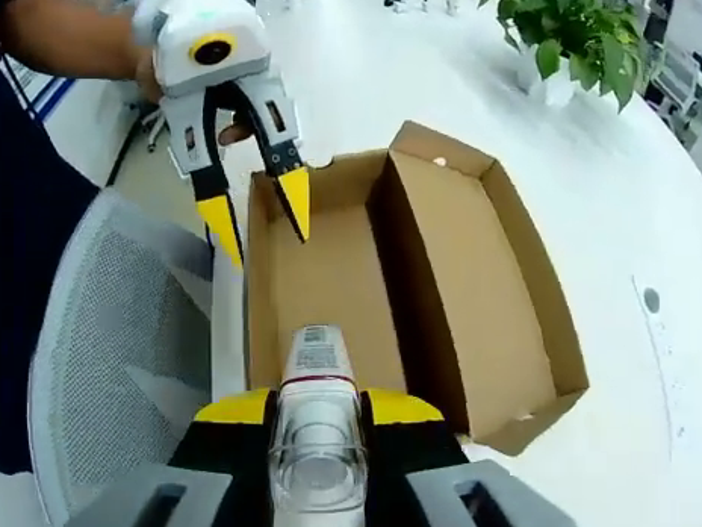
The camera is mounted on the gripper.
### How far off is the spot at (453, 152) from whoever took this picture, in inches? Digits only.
13.9

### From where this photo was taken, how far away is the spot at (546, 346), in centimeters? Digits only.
29.0

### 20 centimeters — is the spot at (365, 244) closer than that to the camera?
no

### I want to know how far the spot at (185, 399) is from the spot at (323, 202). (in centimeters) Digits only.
28.8

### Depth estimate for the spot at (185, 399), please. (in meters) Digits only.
0.303

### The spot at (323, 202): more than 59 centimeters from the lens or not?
no

